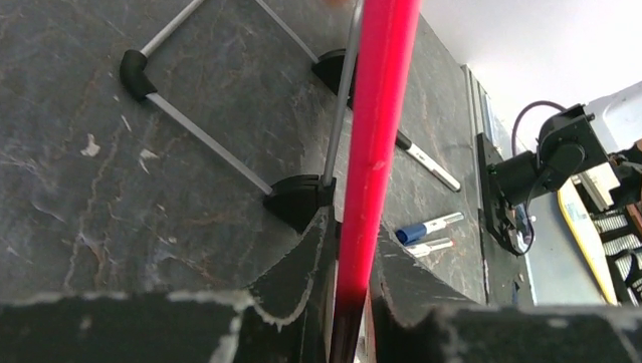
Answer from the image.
the depth at the spot at (40, 168)? A rough figure will do. Tell me briefly. -> Roughly 173 millimeters from the viewpoint.
Depth to the spot at (195, 138), please. A rough figure will do. Tell me briefly. -> Maybe 235 millimeters.
The spot at (461, 258) is how far from the camera? A rough figure will do. Tell me briefly. -> About 422 millimeters.
Is the spot at (163, 182) located more distant from the camera compared to the spot at (572, 260)? Reply YES or NO. -> NO
